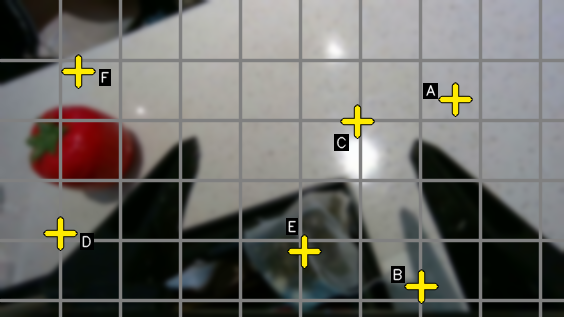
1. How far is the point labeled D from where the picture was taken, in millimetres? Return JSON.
{"answer_mm": 289}
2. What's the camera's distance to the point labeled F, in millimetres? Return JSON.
{"answer_mm": 324}
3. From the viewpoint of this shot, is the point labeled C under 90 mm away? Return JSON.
{"answer": false}
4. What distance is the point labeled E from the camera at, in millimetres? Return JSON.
{"answer_mm": 116}
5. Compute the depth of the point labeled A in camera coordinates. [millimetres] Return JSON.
{"answer_mm": 207}
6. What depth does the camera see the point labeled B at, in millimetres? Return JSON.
{"answer_mm": 192}
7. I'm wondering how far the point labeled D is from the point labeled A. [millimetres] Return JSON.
{"answer_mm": 382}
